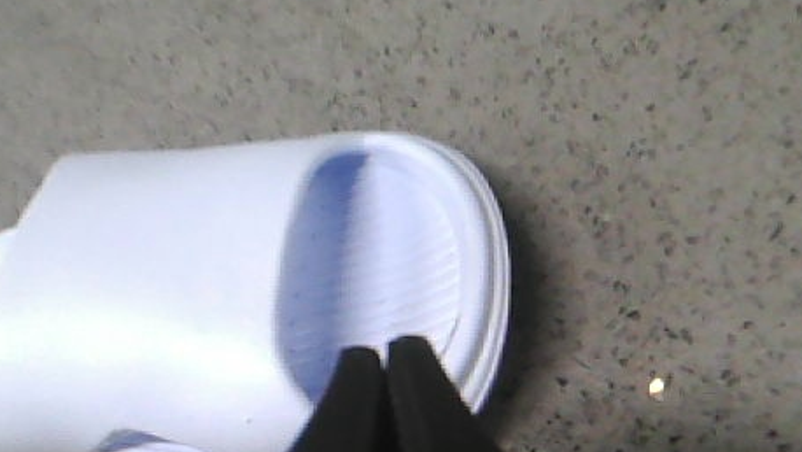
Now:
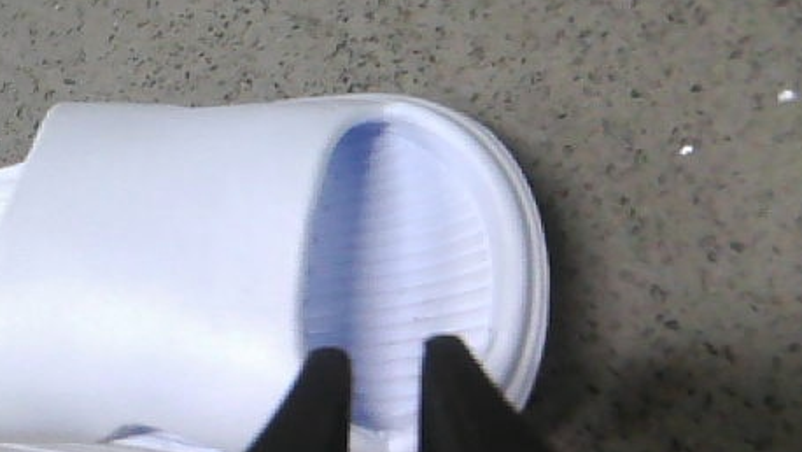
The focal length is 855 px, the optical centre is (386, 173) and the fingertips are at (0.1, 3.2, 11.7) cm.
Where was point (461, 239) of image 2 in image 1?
[433, 247]
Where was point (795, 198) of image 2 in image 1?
[743, 193]
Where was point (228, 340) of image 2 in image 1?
[212, 346]
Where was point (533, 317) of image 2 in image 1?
[494, 310]
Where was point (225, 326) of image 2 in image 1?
[209, 334]
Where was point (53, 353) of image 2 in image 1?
[50, 368]
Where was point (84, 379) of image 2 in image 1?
[78, 390]
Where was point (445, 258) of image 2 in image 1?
[418, 267]
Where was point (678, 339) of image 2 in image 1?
[639, 327]
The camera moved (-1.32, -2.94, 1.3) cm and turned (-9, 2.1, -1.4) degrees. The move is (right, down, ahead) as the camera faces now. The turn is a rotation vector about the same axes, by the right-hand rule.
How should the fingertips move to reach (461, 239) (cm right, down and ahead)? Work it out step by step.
Same point in image 1: (433, 247)
Lens distortion: small
Without the rotation = (433, 247) rotated by (9, -2.1, 1.4) degrees = (401, 113)
Parallax in y = 113 − 239 = -126 px
Pixels from centre = 113 − 173 = -60 px
Depth = (focal length × move down − pixels from centre × move ahead) ÷ parallax = (855 × (-2.94) − (-60) × 1.3) ÷ (-126) = (-2513.7 − (-78)) ÷ (-126) = -2435.7 ÷ (-126) = 19.3 cm
Right of the camera = (x − centre x) × depth ÷ focal length = (461 − 386) × 19.3 ÷ 855 = 1.7 cm
Down from the camera = (y − centre y) × depth ÷ focal length = (239 − 173) × 19.3 ÷ 855 = 1.5 cm
From the fingertips = (right, down, depth) − fingertips = (1.7, 1.5, 19.3) − (0.1, 3.2, 11.7) = (1.6, -1.7, 7.6) cm
Would the fingertips close on that exact spot? no
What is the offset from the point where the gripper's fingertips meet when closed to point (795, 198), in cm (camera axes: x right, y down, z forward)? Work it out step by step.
Same point in image 1: (743, 193)
Lens distortion: small
Without the rotation = (743, 193) rotated by (9, -2.1, 1.4) degrees = (710, 67)
Parallax in y = 67 − 198 = -131 px
Pixels from centre = 67 − 173 = -106 px
Depth = (focal length × move down − pixels from centre × move ahead) ÷ parallax = (855 × (-2.94) − (-106) × 1.3) ÷ (-131) = (-2513.7 − (-137.8)) ÷ (-131) = -2375.9 ÷ (-131) = 18.1 cm
Right of the camera = (x − centre x) × depth ÷ focal length = (795 − 386) × 18.1 ÷ 855 = 8.7 cm
Down from the camera = (y − centre y) × depth ÷ focal length = (198 − 173) × 18.1 ÷ 855 = 0.5 cm
From the fingertips = (right, down, depth) − fingertips = (8.7, 0.5, 18.1) − (0.1, 3.2, 11.7) = (8.6, -2.7, 6.4) cm
Would the fingertips close on that exact spot? no
